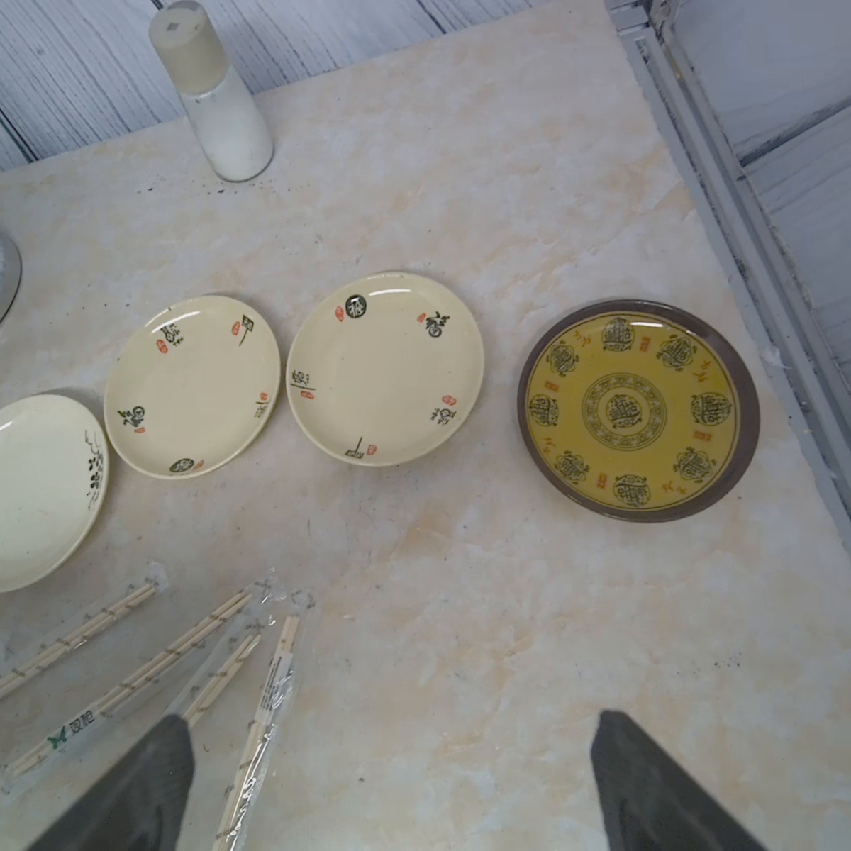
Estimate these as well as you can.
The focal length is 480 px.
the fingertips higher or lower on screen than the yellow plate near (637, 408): lower
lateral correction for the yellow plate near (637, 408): right
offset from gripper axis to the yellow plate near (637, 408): 160 millimeters right, 31 millimeters down
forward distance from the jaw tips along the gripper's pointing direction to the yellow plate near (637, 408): 239 millimeters
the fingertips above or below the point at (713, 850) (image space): above
